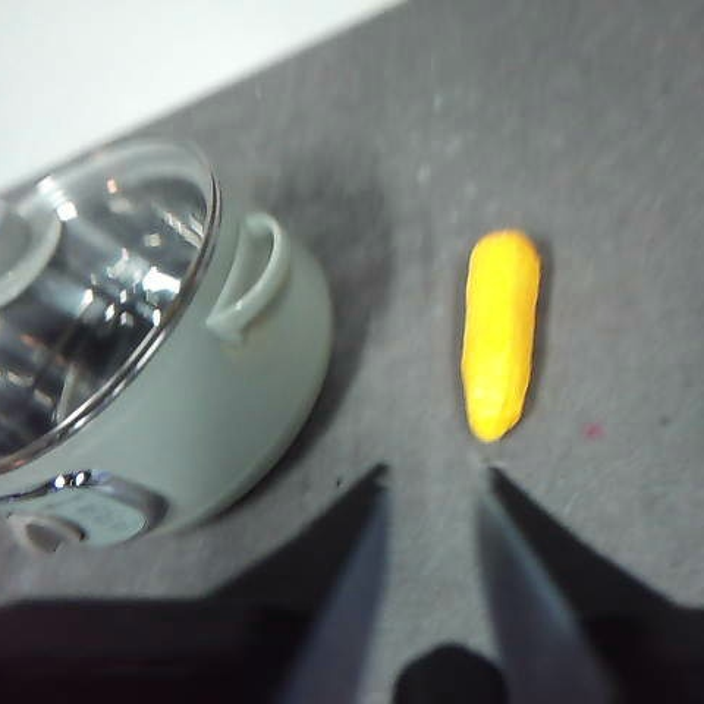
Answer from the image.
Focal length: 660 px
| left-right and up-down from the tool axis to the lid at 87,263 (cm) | left by 24.9 and down by 4.0 |
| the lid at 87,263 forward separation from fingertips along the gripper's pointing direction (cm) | 34.3 |
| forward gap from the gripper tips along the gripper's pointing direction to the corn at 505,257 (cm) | 26.9 |
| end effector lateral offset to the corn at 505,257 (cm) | right by 3.8 |
